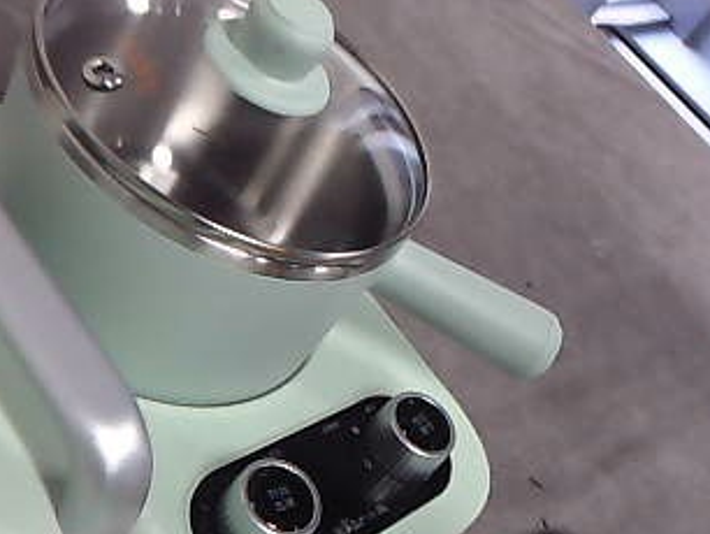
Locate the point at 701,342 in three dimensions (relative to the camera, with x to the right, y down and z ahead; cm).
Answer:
(23.7, 5.2, 72.4)

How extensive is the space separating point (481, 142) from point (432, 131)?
44 mm

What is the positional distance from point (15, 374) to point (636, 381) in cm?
43.6

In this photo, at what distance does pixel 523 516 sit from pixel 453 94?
35.7 centimetres

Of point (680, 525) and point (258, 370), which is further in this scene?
point (680, 525)

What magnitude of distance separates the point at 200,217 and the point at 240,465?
10.3 centimetres

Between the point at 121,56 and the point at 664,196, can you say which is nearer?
the point at 121,56

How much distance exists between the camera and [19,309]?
0.302 m

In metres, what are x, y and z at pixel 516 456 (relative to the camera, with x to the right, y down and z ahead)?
(0.086, 0.101, 0.556)

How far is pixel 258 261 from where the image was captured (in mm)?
338

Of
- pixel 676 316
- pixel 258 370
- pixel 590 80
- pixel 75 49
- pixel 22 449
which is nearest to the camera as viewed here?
pixel 22 449

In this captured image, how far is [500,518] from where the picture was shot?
0.519m

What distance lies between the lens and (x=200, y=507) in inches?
14.32

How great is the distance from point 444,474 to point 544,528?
12.0cm

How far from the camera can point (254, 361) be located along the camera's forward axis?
0.385 metres

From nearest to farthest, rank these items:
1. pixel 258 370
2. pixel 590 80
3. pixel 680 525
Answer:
1. pixel 258 370
2. pixel 680 525
3. pixel 590 80

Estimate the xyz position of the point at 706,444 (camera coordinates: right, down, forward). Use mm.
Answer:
(216, 109, 647)

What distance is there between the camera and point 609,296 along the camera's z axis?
704mm

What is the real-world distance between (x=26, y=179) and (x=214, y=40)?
0.264ft

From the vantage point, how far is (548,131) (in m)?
0.818

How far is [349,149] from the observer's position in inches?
15.43

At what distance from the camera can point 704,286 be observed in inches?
30.64

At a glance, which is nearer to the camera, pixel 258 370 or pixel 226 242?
pixel 226 242
